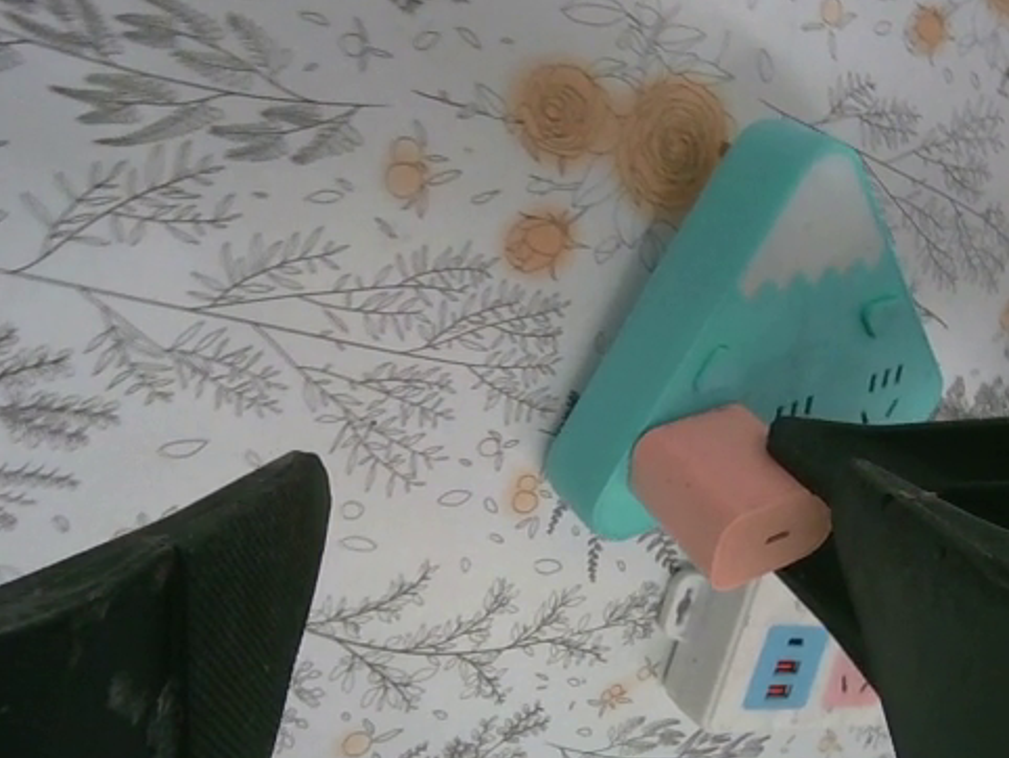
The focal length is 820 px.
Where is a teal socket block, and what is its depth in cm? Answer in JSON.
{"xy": [775, 308], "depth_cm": 24.3}
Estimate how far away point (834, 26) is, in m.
0.28
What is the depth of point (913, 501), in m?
0.12
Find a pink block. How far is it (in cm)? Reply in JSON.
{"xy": [710, 482], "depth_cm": 21.6}
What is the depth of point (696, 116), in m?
0.27
